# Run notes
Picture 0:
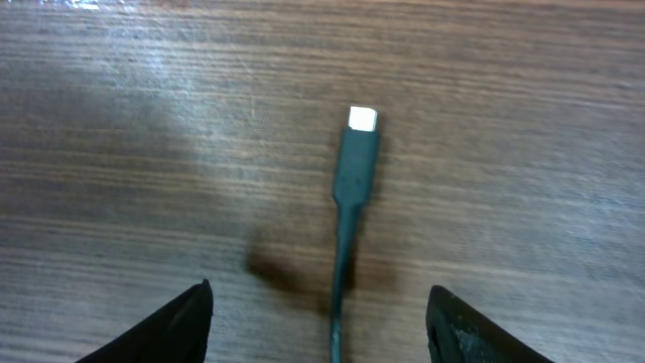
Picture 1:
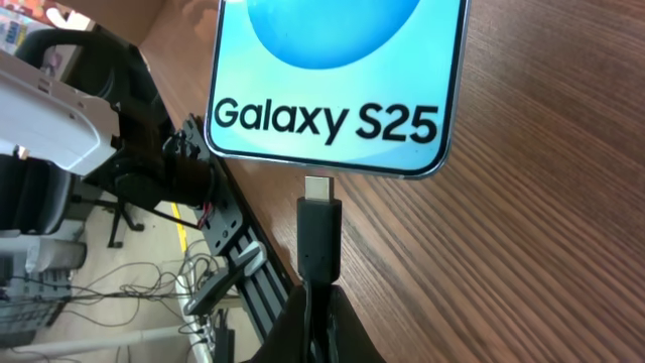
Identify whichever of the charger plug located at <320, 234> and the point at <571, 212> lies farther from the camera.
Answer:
point at <571, 212>
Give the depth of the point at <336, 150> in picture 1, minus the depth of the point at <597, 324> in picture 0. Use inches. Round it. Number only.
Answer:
-1
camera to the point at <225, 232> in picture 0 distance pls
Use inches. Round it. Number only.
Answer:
4
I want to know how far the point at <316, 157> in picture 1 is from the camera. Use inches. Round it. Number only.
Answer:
3
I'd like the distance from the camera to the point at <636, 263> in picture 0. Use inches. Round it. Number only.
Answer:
4
